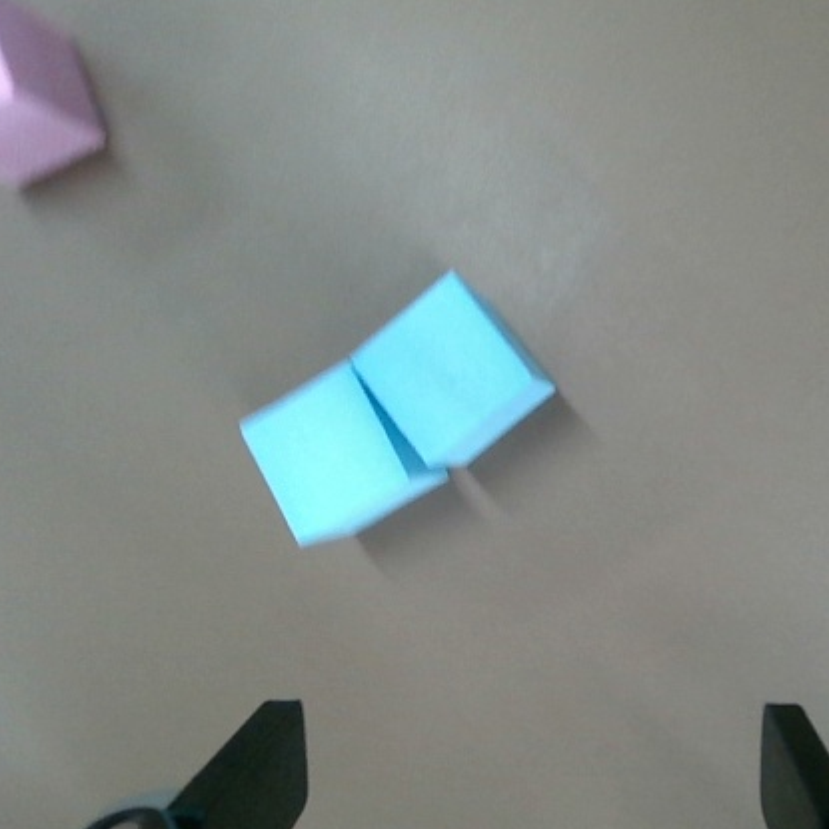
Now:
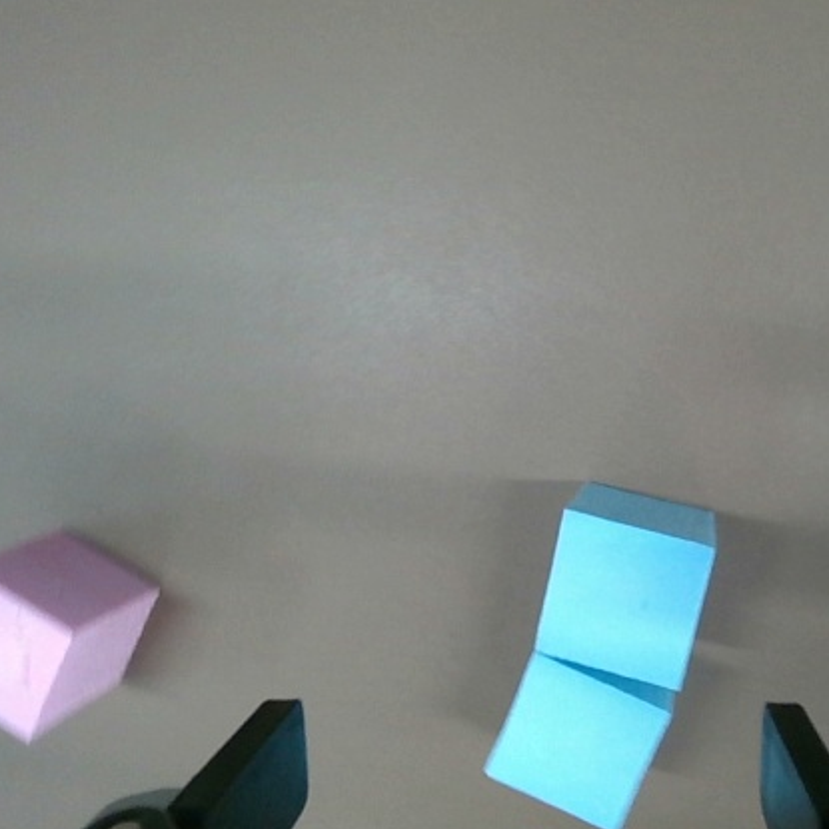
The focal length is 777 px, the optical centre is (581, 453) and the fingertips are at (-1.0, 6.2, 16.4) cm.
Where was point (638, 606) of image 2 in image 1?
[447, 380]
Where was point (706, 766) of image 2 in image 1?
[406, 575]
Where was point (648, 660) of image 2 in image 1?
[423, 426]
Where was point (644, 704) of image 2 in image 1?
[394, 456]
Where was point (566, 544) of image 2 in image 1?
[430, 302]
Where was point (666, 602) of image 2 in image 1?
[470, 394]
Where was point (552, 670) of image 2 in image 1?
[349, 383]
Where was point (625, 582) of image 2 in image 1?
[451, 357]
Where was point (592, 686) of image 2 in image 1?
[368, 415]
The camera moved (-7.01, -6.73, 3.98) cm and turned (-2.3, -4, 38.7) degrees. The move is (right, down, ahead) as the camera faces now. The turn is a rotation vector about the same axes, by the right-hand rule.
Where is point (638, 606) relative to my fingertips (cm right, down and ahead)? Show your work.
In image 1: (447, 380)
Lens distortion: small
Corrected for the turn = (447, 380) rotated by (2.3, 4, -38.7) degrees = (472, 433)
Parallax in y = 433 - 606 = -173 px
Pixels from centre = 433 - 453 = -20 px
Depth = (focal length · move down - pixels from centre · move ahead) / parallax = (777 · (-6.73) - (-20) · 3.98) / (-173) = (-5229.21 - (-79.6)) / (-173) = -5149.61 / (-173) = 29.8 cm
Right of the camera = (x - centre x) · depth / focal length = (638 - 581) · 29.8 / 777 = 2.2 cm
Down from the camera = (y - centre y) · depth / focal length = (606 - 453) · 29.8 / 777 = 5.9 cm
Offset = (right, down, depth) - fingertips = (2.2, 5.9, 29.8) - (-1.0, 6.2, 16.4) = (3.2, -0.3, 13.4) cm
Between the fingers? no
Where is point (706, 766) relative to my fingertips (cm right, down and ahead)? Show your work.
In image 1: (406, 575)
Lens distortion: small
Corrected for the turn = (406, 575) rotated by (2.3, 4, -38.7) degrees = (562, 608)
Parallax in y = 608 - 766 = -158 px
Pixels from centre = 608 - 453 = 155 px
Depth = (focal length · move down - pixels from centre · move ahead) / parallax = (777 · (-6.73) - 155 · 3.98) / (-158) = (-5229.21 - 616.9) / (-158) = -5846.11 / (-158) = 37.0 cm
Right of the camera = (x - centre x) · depth / focal length = (706 - 581) · 37.0 / 777 = 6.0 cm
Down from the camera = (y - centre y) · depth / focal length = (766 - 453) · 37.0 / 777 = 14.9 cm
Offset = (right, down, depth) - fingertips = (6.0, 14.9, 37.0) - (-1.0, 6.2, 16.4) = (7.0, 8.7, 20.6) cm
Between the fingers? no
